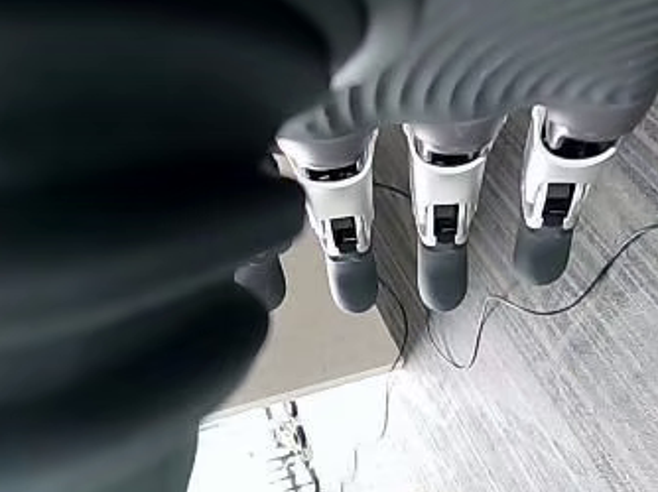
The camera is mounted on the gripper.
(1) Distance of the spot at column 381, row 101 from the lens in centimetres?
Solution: Close to 8.8 centimetres.
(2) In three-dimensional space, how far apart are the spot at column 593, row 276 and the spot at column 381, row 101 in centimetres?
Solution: My estimate is 103.7 centimetres.
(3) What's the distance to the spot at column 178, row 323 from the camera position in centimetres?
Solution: I'd estimate 6.5 centimetres.
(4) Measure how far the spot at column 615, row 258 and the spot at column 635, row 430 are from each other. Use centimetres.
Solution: Estimated: 28.6 centimetres.
